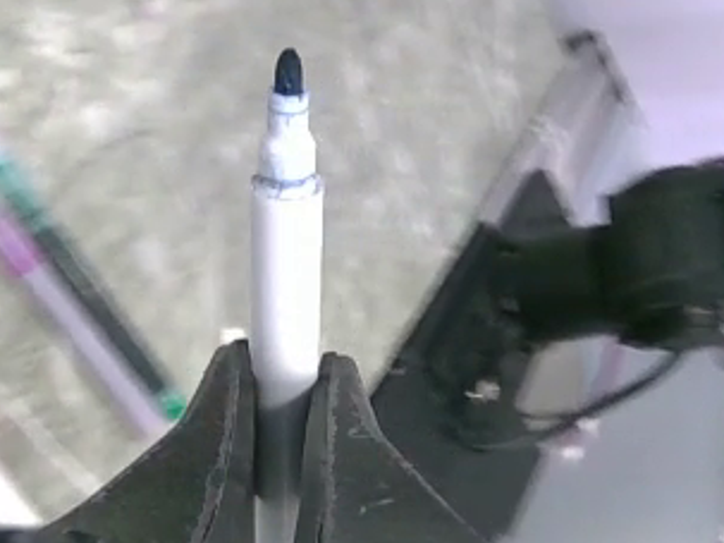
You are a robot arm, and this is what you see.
Depth estimate for the spot at pixel [180, 290], please. In centimeters, please.
Answer:
Its depth is about 36.7 cm.
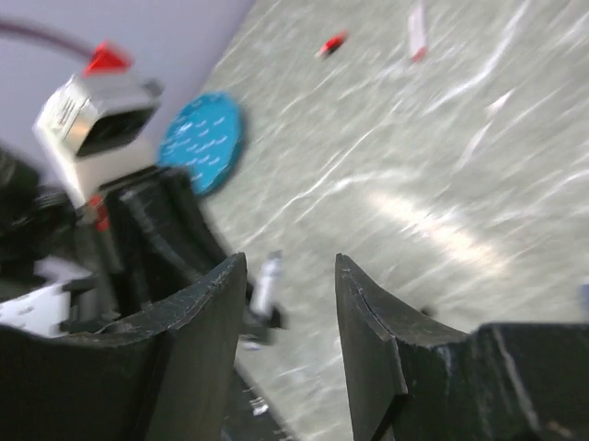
Depth estimate for the spot at pixel [237, 428], please. In centimeters, please.
Answer:
Its depth is about 42.5 cm.
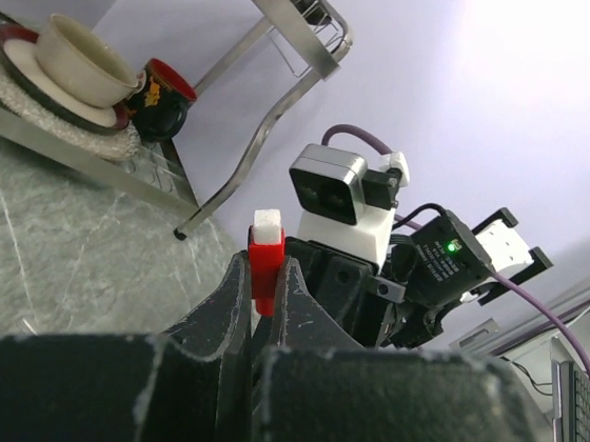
Depth estimate for the spot at pixel [589, 54], please. In centimeters, please.
Answer:
Its depth is about 68.9 cm.
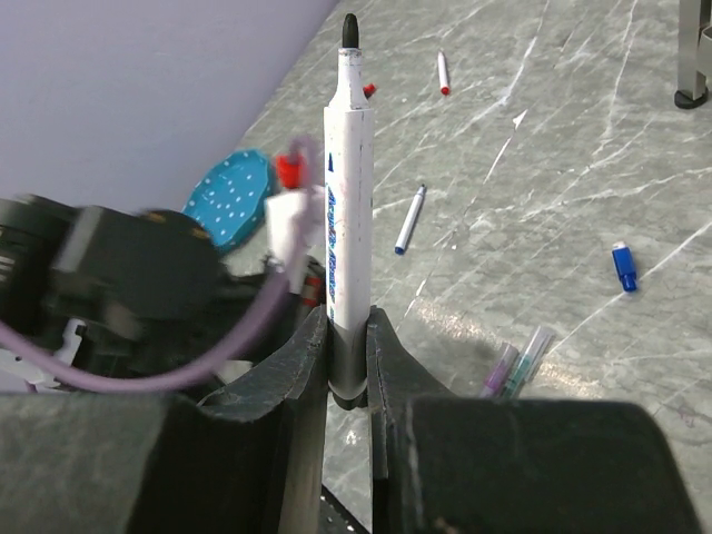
Depth estimate for the spot at pixel [129, 179], please. In centimeters, please.
Answer:
Its depth is about 71.1 cm.
